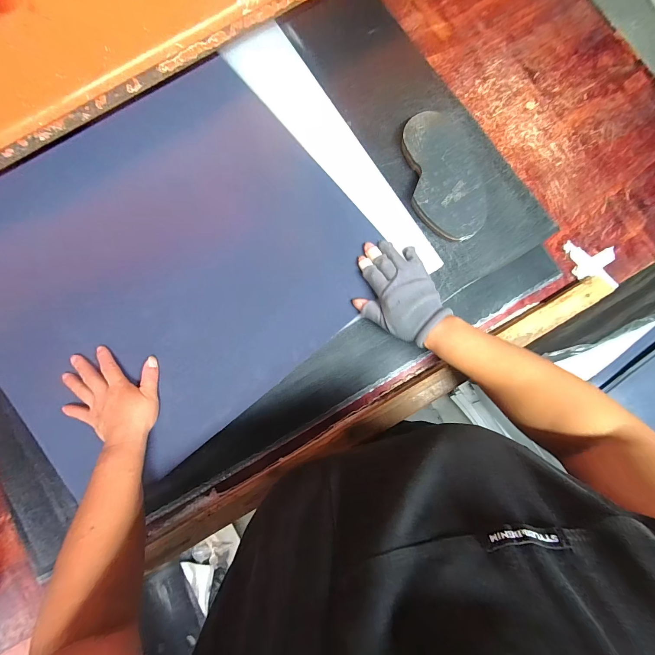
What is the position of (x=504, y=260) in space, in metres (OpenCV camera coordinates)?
(0.264, -0.100, 0.452)

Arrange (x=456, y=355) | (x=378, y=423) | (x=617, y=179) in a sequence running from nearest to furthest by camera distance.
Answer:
1. (x=456, y=355)
2. (x=378, y=423)
3. (x=617, y=179)

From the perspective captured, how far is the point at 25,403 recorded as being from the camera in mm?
434

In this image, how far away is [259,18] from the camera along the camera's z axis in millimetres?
423

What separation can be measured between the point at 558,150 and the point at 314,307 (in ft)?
1.487

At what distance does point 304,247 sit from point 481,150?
1.020ft

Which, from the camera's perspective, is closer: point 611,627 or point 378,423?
point 611,627

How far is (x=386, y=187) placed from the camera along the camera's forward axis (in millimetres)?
445

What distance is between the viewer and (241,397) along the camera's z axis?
0.432 m

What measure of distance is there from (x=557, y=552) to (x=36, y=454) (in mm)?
627

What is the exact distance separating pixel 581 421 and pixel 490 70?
547mm

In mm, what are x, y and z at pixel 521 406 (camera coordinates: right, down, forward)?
(196, 79, 307)

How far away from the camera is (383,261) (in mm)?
412

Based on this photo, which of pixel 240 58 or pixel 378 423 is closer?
pixel 378 423

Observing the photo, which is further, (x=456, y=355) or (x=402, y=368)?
(x=402, y=368)

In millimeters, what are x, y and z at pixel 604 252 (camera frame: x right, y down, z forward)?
(411, -111, 450)

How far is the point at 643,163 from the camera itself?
46.6cm

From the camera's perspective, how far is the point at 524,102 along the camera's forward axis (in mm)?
482

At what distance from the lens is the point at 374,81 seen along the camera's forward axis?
48.9 centimetres

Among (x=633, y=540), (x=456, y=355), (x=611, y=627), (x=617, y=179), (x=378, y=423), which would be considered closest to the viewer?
(x=611, y=627)

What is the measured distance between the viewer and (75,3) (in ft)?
1.102

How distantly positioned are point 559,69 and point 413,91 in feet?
0.779

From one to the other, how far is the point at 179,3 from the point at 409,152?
1.140 feet
